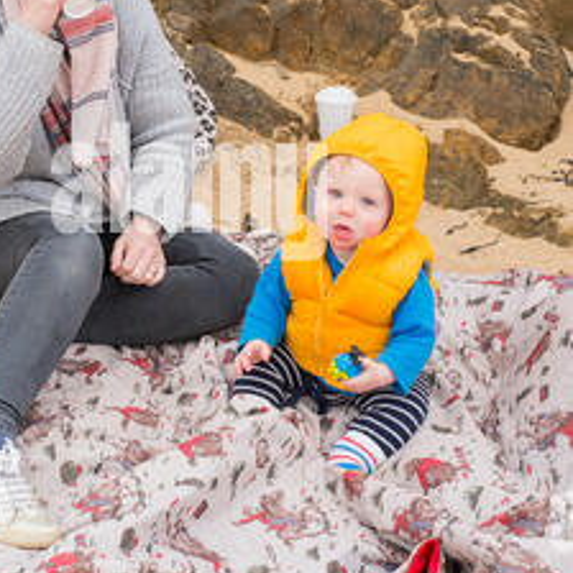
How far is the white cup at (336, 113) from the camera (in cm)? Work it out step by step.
Opposite edges: (325, 86), (325, 139)
Real span ≈ 19.1 cm
Span in pixels = 139 - 86 = 53 px
Focal length ≈ 1140 px
Distance = focal length · real span / span in pixels = 1140 · 19.1 / 53 = 410.8 cm
